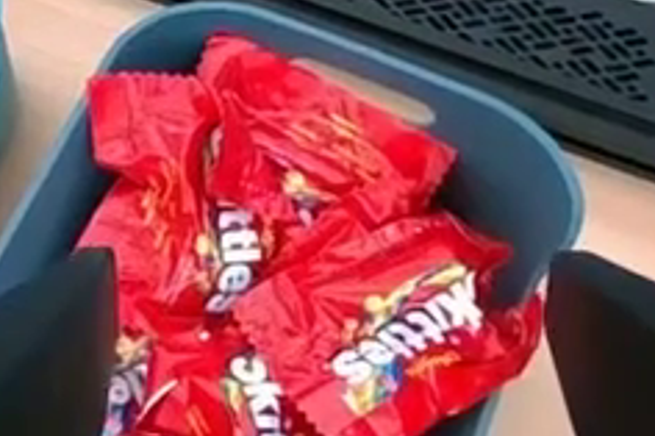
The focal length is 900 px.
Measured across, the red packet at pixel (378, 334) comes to 7 centimetres.
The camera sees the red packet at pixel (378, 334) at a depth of 24 centimetres.
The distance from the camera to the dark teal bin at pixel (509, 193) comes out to 26 centimetres.
